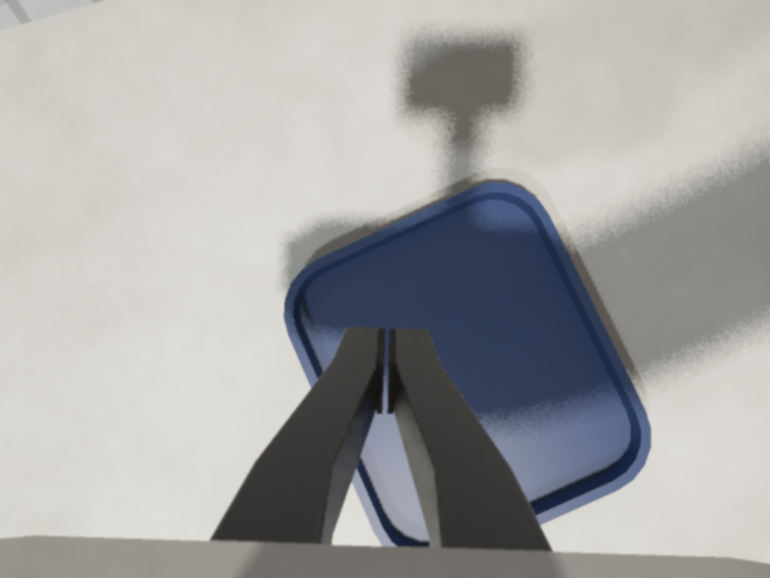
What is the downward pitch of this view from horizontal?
Around 83 deg
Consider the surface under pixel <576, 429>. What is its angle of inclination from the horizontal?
Around 0 deg
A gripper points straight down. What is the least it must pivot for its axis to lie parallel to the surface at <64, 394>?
Around 90 deg
